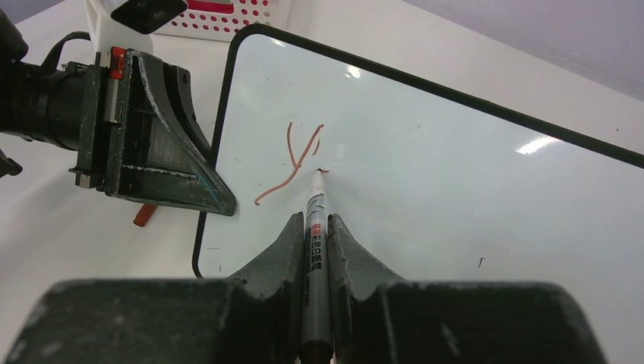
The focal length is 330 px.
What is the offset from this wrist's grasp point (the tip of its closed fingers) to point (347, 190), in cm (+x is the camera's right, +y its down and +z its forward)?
(1.9, -1.2, 6.1)

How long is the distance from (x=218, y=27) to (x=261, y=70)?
30.3 centimetres

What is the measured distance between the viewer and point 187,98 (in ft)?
0.84

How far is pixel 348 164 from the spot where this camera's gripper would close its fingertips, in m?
0.07

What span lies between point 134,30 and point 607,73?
23.54 inches

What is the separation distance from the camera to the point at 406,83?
18.2 centimetres

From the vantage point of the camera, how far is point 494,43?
505 millimetres

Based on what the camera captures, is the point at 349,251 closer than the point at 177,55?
Yes

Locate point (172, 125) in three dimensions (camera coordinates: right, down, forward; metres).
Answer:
(-0.100, -0.039, 0.222)

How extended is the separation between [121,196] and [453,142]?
0.704ft

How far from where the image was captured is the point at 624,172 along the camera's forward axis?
6.51 inches

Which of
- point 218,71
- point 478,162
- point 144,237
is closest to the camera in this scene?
point 478,162

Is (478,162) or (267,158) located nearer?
(478,162)

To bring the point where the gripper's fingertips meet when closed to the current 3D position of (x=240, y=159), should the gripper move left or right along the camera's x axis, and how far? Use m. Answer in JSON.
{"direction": "left", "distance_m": 0.054}

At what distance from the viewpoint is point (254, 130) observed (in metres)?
0.22

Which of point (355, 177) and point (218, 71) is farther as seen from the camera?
point (218, 71)

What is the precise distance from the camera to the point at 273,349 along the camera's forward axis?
0.190ft

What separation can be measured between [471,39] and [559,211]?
16.48 inches

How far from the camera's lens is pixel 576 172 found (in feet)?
0.56

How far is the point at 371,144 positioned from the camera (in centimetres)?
19.7

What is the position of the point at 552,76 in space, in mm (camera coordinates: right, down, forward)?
(339, -157, 475)

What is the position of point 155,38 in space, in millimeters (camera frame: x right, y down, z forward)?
(-237, -209, 468)

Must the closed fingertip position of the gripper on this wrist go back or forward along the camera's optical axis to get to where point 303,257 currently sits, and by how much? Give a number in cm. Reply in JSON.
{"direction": "back", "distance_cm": 4.2}

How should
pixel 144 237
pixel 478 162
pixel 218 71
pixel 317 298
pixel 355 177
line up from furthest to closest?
pixel 218 71 → pixel 144 237 → pixel 355 177 → pixel 478 162 → pixel 317 298

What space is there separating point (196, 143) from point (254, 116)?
62 mm

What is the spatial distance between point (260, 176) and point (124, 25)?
0.14 m

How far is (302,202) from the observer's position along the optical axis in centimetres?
22.3
